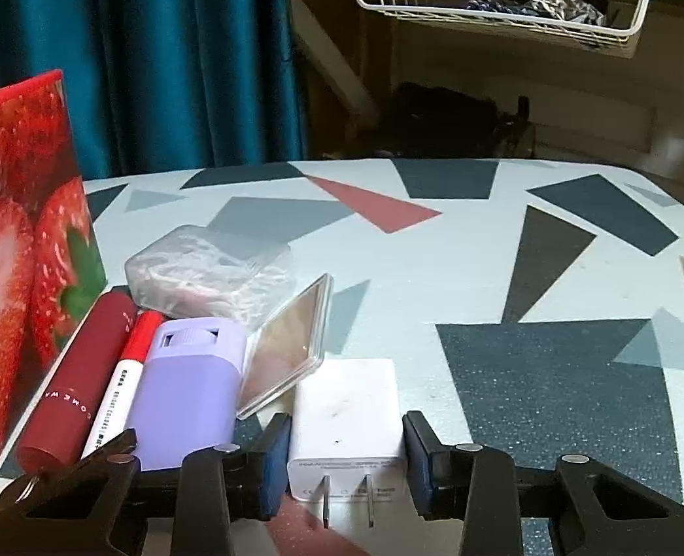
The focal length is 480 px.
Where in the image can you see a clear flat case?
[290, 344]

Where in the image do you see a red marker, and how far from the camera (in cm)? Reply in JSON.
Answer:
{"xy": [126, 380], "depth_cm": 18.2}

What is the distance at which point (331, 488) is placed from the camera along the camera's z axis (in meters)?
0.13

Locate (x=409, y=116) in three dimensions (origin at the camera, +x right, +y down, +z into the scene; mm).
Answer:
(127, -309, 893)

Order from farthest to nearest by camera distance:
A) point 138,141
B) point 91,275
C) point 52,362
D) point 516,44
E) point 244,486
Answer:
point 516,44 → point 138,141 → point 91,275 → point 52,362 → point 244,486

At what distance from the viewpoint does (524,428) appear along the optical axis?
17.5 cm

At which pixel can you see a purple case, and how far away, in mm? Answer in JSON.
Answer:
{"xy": [191, 393], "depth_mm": 167}

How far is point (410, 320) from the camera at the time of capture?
0.784 ft

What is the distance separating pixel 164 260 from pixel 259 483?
0.604 feet

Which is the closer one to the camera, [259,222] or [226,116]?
[259,222]

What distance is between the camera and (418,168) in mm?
439

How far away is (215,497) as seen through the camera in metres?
0.07

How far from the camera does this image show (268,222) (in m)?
0.35

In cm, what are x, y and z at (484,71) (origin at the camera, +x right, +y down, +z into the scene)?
(31.8, -47.1, 100.8)

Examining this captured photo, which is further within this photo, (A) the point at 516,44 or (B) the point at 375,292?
(A) the point at 516,44

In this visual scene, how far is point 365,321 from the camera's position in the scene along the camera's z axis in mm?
239

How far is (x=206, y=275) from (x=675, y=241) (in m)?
0.34

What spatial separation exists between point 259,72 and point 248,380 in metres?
0.52

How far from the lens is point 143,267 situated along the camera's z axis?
0.24 meters

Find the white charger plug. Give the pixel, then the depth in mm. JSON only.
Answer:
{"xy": [345, 422], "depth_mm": 132}

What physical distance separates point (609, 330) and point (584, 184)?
23.6cm

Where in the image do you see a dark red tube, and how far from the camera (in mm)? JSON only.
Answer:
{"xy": [77, 380], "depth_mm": 177}
